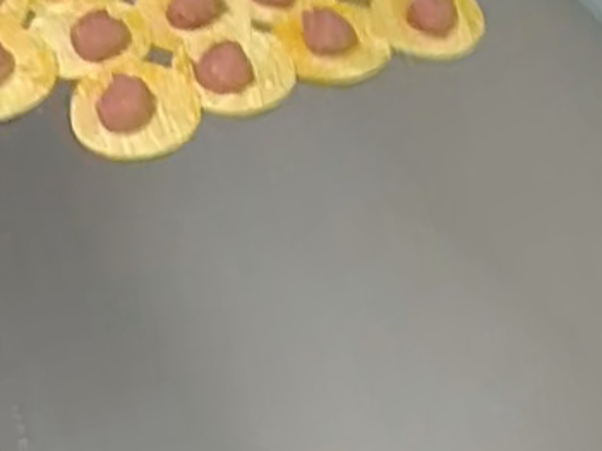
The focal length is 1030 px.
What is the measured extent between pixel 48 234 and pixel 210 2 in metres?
0.20

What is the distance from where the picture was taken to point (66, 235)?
26.86 inches

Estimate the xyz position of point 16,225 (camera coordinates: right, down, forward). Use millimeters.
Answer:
(-185, 1, 681)

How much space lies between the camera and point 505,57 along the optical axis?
0.73 meters

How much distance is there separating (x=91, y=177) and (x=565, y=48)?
0.35 meters

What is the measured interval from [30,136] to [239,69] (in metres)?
0.14

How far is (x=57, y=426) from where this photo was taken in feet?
1.80

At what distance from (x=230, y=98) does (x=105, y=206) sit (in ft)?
0.36

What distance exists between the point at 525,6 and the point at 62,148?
0.34m

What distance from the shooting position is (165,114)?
692 mm

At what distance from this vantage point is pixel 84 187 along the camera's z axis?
26.46 inches

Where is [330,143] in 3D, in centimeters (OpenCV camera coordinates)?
(2.0, -5.4, 69.0)

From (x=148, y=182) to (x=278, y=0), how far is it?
0.18 m

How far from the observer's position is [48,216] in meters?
0.68

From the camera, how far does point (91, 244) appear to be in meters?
0.68

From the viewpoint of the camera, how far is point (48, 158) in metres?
0.67

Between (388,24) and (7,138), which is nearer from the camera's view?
(7,138)

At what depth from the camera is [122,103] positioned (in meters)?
0.68

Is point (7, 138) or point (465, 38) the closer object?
point (7, 138)

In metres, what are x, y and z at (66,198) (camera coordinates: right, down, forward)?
(-0.151, -0.017, 0.673)
